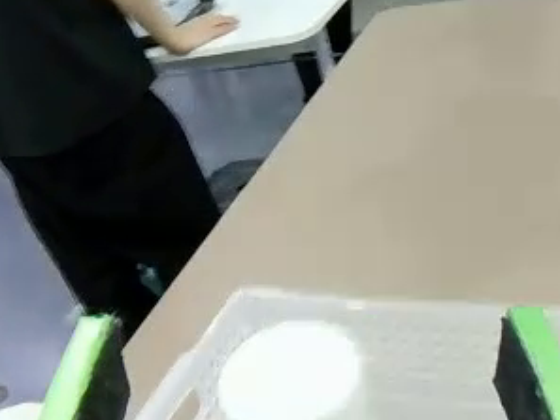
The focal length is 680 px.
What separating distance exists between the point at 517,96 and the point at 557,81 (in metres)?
0.054

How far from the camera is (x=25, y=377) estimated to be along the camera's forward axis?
6.681 feet

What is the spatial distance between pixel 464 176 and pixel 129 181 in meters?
0.790

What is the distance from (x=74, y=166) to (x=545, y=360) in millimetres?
1197

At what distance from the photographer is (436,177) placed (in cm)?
64.7

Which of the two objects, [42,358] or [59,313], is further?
[59,313]

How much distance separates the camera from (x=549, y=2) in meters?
0.965

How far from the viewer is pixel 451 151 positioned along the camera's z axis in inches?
26.96

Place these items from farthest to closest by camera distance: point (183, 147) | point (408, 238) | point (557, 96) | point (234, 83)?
point (234, 83) > point (183, 147) > point (557, 96) > point (408, 238)

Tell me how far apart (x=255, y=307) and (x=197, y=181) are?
0.972 m

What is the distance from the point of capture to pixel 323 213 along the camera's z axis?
654mm

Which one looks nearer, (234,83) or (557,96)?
(557,96)

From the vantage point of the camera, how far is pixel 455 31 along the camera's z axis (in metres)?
0.975

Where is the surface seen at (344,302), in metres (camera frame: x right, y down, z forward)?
(0.038, 0.056, 0.406)

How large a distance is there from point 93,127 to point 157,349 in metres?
0.734

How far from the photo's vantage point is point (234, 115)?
3.234 m

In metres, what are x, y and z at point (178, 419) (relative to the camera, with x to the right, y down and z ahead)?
(-0.073, 0.150, 0.471)

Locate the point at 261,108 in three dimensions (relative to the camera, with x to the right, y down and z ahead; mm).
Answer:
(-92, -485, 3235)

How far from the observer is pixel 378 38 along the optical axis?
1044mm

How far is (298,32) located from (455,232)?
2.438ft

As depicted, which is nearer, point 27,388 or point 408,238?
point 408,238

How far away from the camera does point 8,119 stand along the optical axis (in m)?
1.176

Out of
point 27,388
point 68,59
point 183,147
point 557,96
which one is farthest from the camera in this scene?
point 27,388
